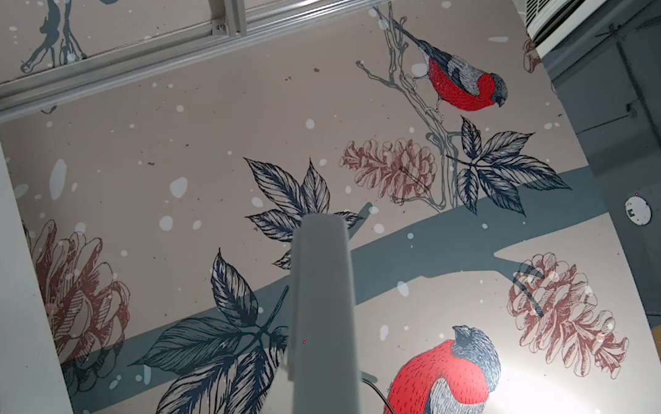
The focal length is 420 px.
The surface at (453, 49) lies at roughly 82.3 centimeters from the camera.
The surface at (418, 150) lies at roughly 76.8 centimeters from the camera.
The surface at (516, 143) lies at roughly 78.8 centimeters from the camera.
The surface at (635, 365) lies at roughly 74.0 centimeters from the camera.
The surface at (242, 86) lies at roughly 76.4 centimeters from the camera.
